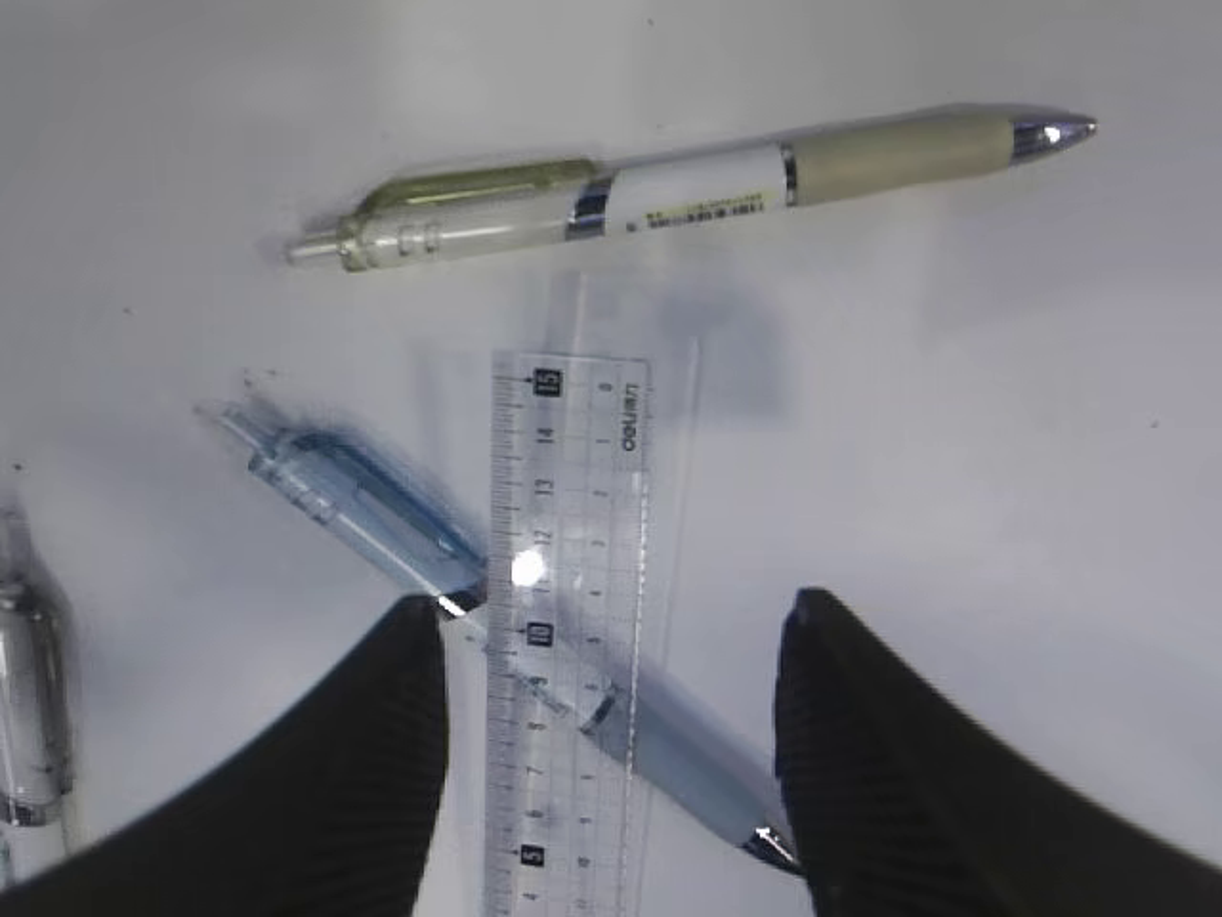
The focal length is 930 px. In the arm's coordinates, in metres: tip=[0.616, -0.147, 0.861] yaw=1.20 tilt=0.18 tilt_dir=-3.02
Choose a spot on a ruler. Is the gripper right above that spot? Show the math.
Ruler: at (569, 415)
Where the gripper would land: (623, 481)
Error right in the image ≈ -0.010 m
Error up in the image ≈ 0.012 m
Image right, in the arm's axes = (cos(yaw), sin(yaw)) = (cos(1.20), sin(1.20)) = (0.362, 0.932)
Image up, in the arm's axes = (-sin(yaw), cos(yaw)) = (-0.932, 0.362)
Move = error right · image right + error up · image up = -0.010 · (0.362, 0.932) + 0.012 · (-0.932, 0.362) = (-0.015, -0.005) m
New position = tip + move = (0.616, -0.147) + (-0.015, -0.005) = (0.601, -0.152) m
Distance to move = √((-0.015)² + (-0.005)²) = 0.016 m
Lined up (within 0.02 m)? 0.016 < 0.02, so yes
